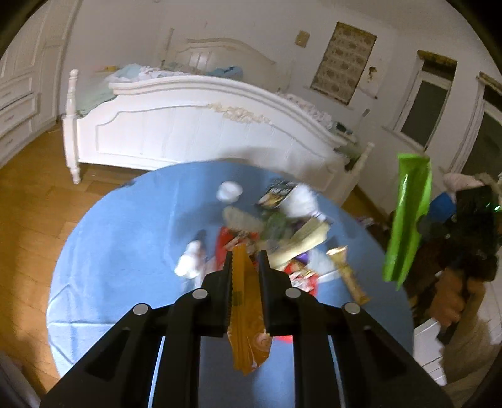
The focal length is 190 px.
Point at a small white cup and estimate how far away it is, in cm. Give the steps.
Position in the image: (230, 191)
Edges: (219, 186), (238, 197)
Span in pixels = sqrt((238 - 219)**2 + (197 - 186)**2) = 22 px
Actual span ~ 3.7 cm
Depth = focal length * actual span / span in pixels = 190 * 3.7 / 22 = 32.0 cm
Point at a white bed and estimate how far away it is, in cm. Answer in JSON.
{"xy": [194, 126], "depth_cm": 86.9}
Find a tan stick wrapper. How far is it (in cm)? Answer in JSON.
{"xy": [350, 273], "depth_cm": 26.7}
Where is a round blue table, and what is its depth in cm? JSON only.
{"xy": [104, 251], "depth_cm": 16.2}
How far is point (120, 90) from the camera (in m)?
0.630
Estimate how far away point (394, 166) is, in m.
1.701
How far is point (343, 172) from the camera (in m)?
1.241
